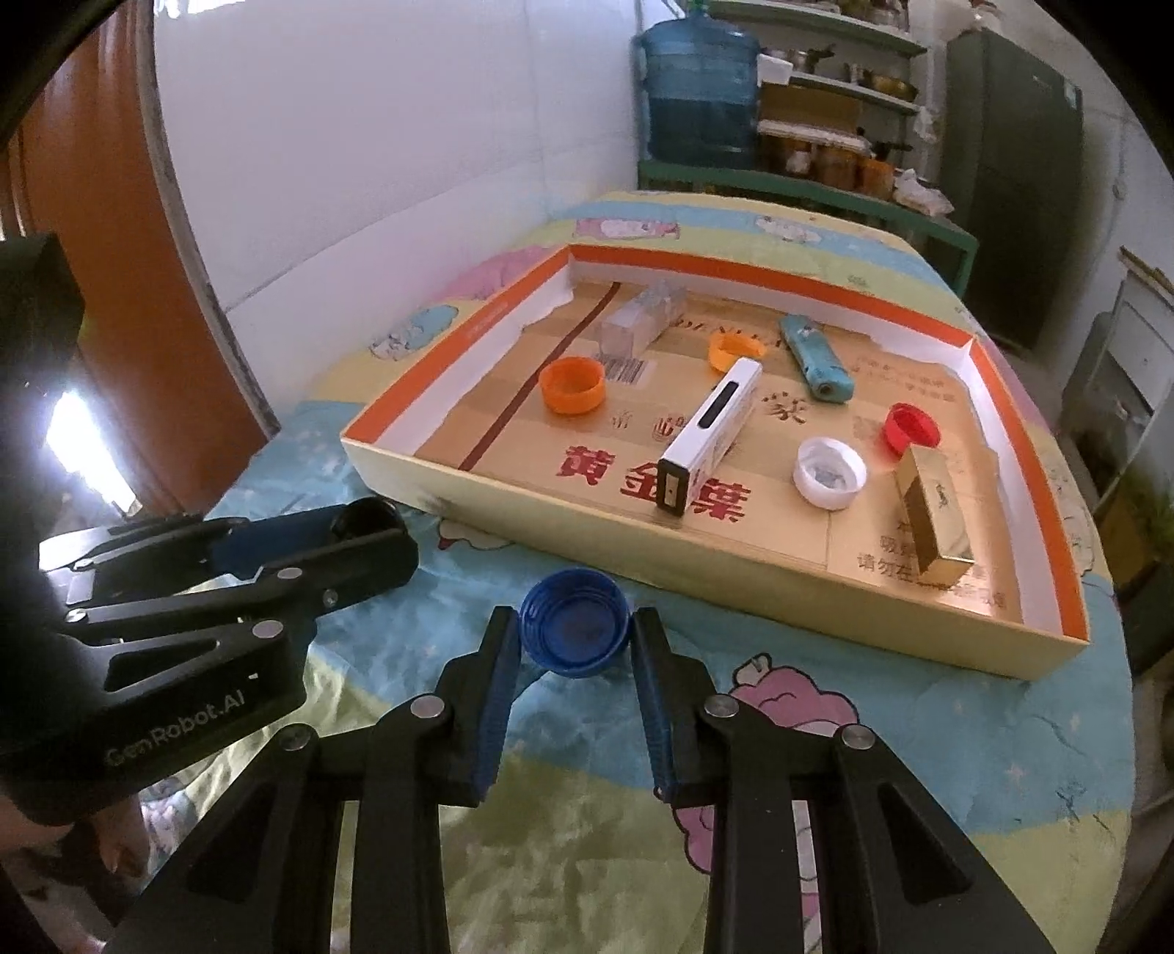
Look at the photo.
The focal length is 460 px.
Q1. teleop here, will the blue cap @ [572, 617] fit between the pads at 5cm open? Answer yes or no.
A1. Yes

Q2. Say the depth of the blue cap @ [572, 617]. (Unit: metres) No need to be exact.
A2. 0.12m

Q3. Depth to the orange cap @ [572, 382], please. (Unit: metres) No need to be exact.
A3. 0.21m

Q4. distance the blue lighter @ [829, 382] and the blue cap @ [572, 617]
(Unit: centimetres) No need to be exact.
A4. 17cm

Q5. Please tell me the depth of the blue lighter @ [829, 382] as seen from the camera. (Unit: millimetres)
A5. 194mm

